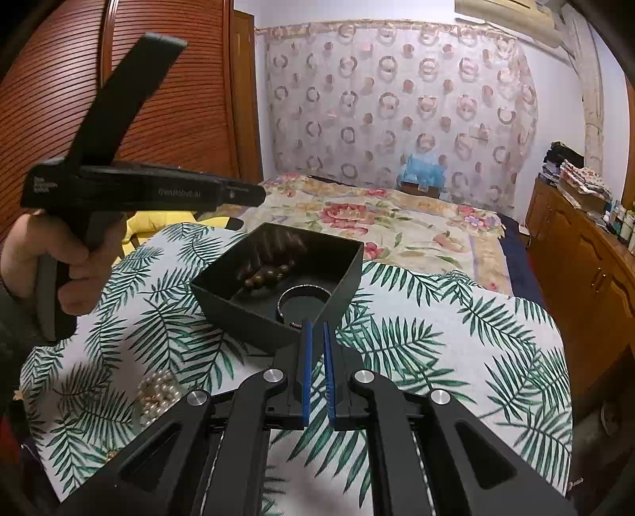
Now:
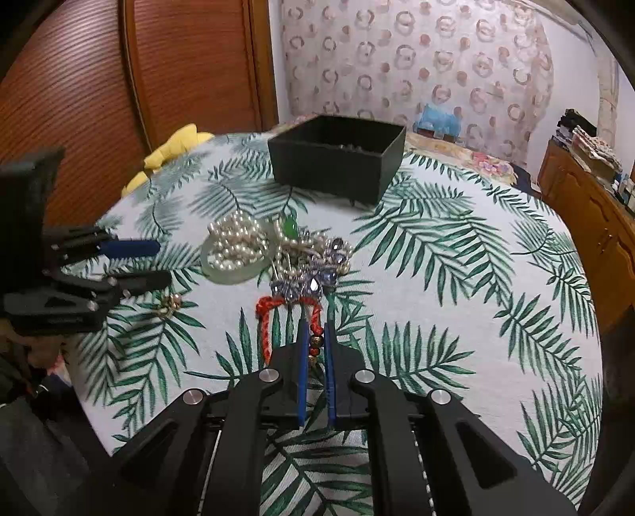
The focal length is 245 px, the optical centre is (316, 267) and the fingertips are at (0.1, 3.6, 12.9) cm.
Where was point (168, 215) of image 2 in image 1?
[110, 345]
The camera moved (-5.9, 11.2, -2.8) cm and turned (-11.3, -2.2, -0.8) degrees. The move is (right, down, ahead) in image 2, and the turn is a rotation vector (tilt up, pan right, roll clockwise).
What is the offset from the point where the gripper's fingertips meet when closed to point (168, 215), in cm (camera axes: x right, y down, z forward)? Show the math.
Same point in image 1: (110, 345)
Lens distortion: too large to triangulate
Estimated depth: about 26.0 cm
Right of the camera: about -18.3 cm
Down from the camera: about -6.5 cm
From the fingertips = (right, down, depth) - fingertips = (-18.3, -6.5, 26.0) - (0.1, 3.6, 12.9) = (-18.4, -10.1, 13.1) cm
Would closing now pinch that exact spot? no
